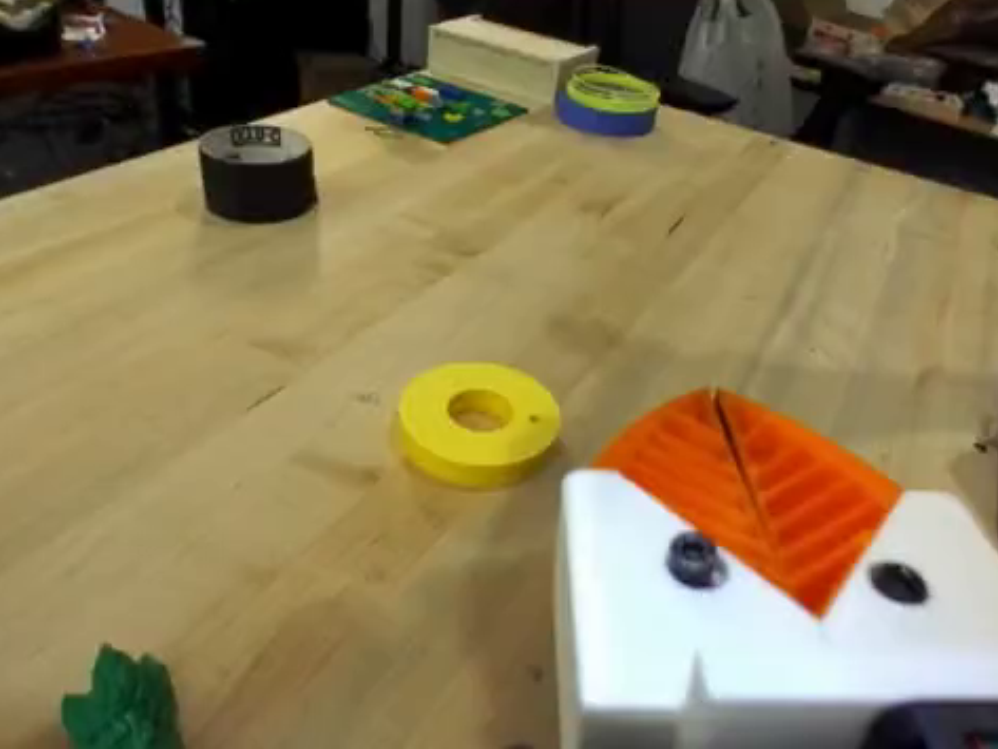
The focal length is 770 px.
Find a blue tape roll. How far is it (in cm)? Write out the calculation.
Position in the image: (610, 100)
Opposite edges: (557, 91), (656, 111)
Size in the image = sqrt((656 - 557)^2 + (111 - 91)^2) = 101 px
Actual size ≈ 11.7 cm
Distance from the camera = focal length * actual size / size in the image = 770 * 11.7 / 101 = 89.2 cm
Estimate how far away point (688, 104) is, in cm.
137.7
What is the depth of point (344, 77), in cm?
250.9
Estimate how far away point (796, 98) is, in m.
1.845
